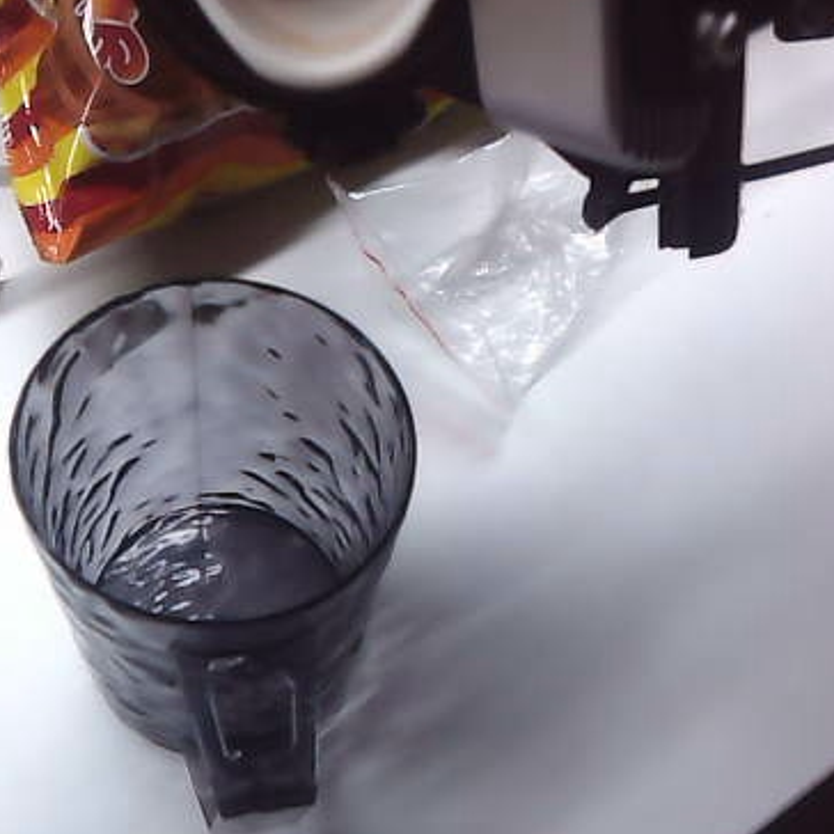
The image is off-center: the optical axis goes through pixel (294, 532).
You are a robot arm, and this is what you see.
Tell me the x, y and z of the cup as seen from the camera, in inches, with x right, y up, z backward.
-0.9, 0.4, -11.0
